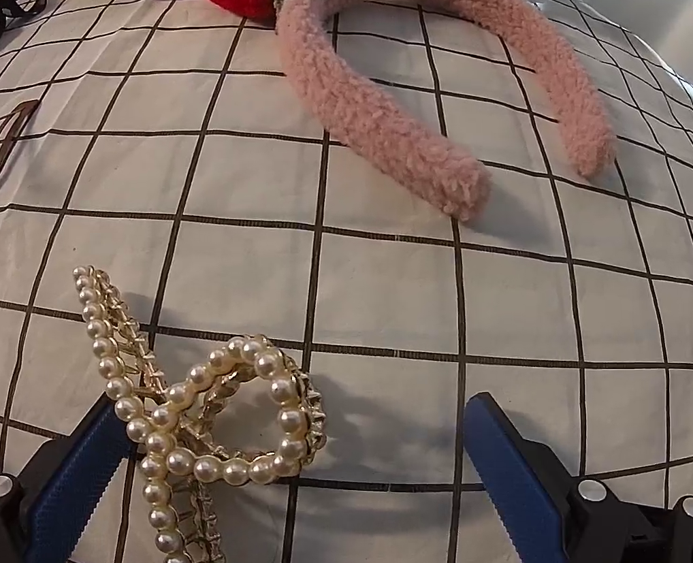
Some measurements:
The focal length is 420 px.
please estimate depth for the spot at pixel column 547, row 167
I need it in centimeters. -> The spot at pixel column 547, row 167 sits about 16.2 cm away.
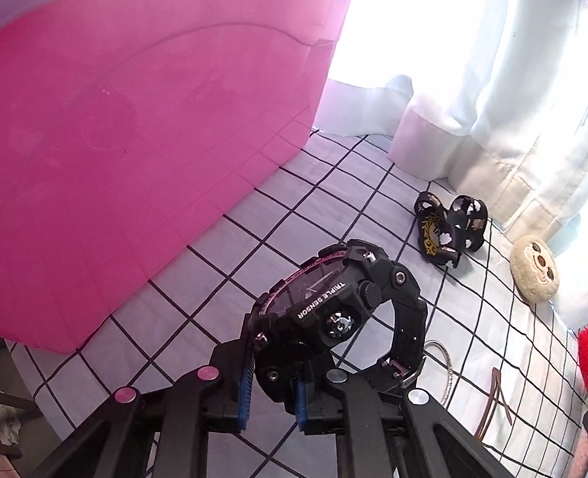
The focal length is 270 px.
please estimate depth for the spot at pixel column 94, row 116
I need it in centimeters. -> The spot at pixel column 94, row 116 sits about 6.2 cm away.
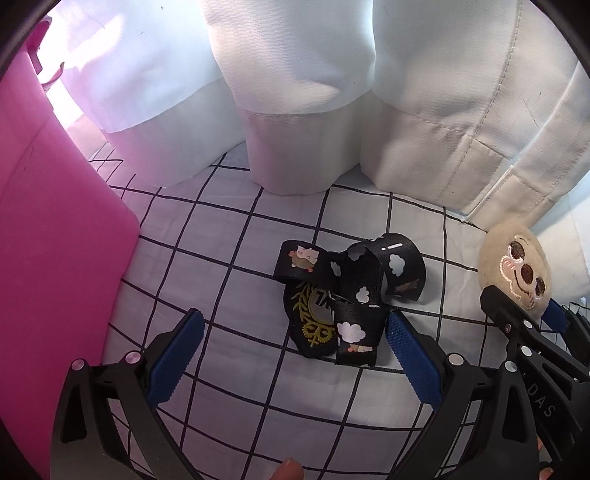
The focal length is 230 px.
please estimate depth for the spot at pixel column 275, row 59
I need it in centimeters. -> The spot at pixel column 275, row 59 sits about 6.3 cm away.
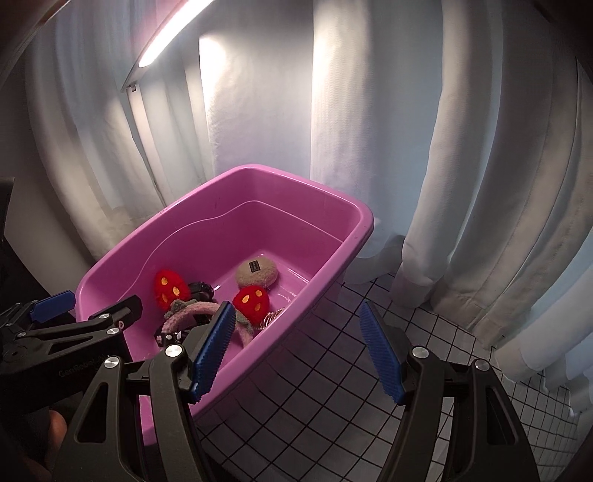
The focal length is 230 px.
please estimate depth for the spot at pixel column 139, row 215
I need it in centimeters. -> The spot at pixel column 139, row 215 sits about 49.8 cm away.
